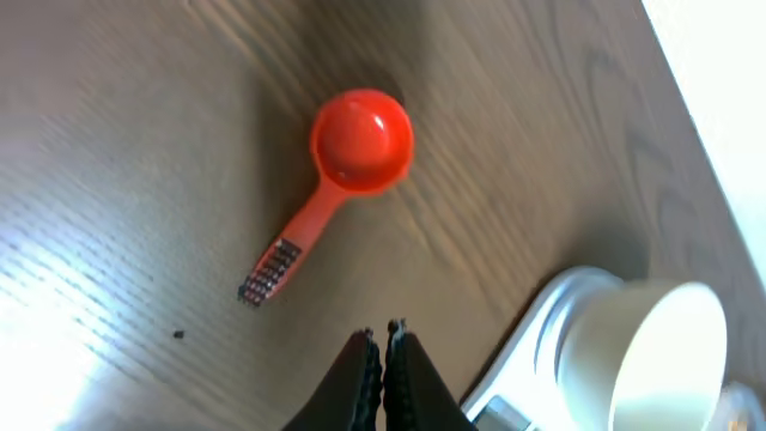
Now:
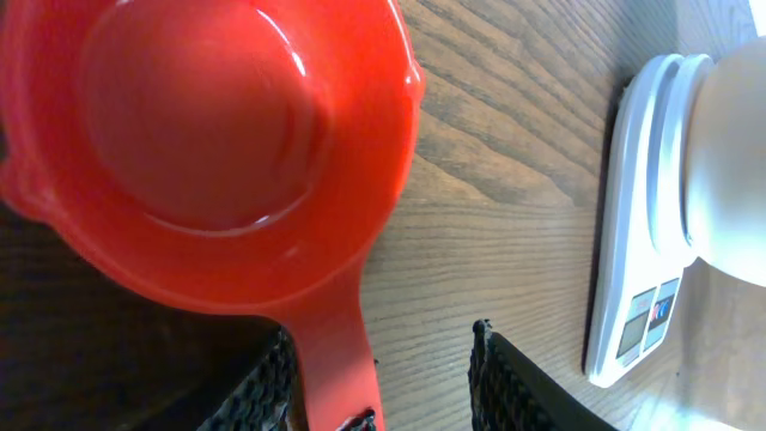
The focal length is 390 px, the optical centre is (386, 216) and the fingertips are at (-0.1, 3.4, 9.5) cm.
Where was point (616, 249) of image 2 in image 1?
[505, 356]
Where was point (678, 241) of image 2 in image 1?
[550, 382]
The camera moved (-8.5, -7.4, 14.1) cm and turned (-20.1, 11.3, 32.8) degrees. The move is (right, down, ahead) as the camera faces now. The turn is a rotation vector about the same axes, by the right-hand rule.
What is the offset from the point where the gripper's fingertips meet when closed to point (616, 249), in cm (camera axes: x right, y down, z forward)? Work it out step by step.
In image 1: (505, 356)
Lens distortion: small
Corrected for the turn = (505, 356) rotated by (20.1, -11.3, -32.8) degrees = (440, 159)
Parallax in x = 440 - 616 = -176 px
Pixels from centre = 440 - 386 = 54 px
Depth = (focal length * move right - pixels from centre * move ahead) / parallax = (390 * (-8.5) - 54 * 14.1) / (-176) = (-3315 - 761.4) / (-176) = -4076.4 / (-176) = 23.2 cm
Right of the camera ≈ 13.9 cm
Down from the camera ≈ 2.0 cm
From the fingertips = (right, down, depth) - fingertips = (13.9, 2.0, 23.2) - (-0.1, 3.4, 9.5) = (14.0, -1.4, 13.7) cm
Between the fingers? no
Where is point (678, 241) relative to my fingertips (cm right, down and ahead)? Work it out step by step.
In image 1: (550, 382)
Lens distortion: small
Corrected for the turn = (550, 382) rotated by (20.1, -11.3, -32.8) degrees = (483, 156)
Parallax in x = 483 - 678 = -195 px
Pixels from centre = 483 - 386 = 97 px
Depth = (focal length * move right - pixels from centre * move ahead) / parallax = (390 * (-8.5) - 97 * 14.1) / (-195) = (-3315 - 1367.7) / (-195) = -4682.7 / (-195) = 24.0 cm
Right of the camera ≈ 18.2 cm
Down from the camera ≈ 1.6 cm
From the fingertips = (right, down, depth) - fingertips = (18.2, 1.6, 24.0) - (-0.1, 3.4, 9.5) = (18.3, -1.8, 14.5) cm
Between the fingers? no
